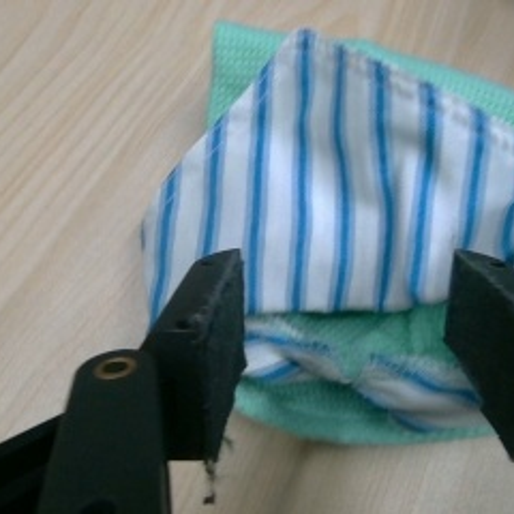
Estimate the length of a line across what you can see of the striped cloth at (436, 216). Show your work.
True span ~ 8.4 cm
Edge pixels: (353, 386), (486, 115)
Span in pixels = sqrt((486 - 353)**2 + (386 - 115)**2) = 302 px
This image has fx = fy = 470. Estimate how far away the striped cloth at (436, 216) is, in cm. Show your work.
Distance = focal length * true span / span in pixels = 470 * 8.4 / 302 = 13.1 cm
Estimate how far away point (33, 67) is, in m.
0.187
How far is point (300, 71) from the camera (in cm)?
13.7
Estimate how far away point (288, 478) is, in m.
0.139
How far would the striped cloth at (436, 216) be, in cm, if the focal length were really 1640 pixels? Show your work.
Distance = focal length * true span / span in pixels = 1640 * 8.4 / 302 = 45.6 cm
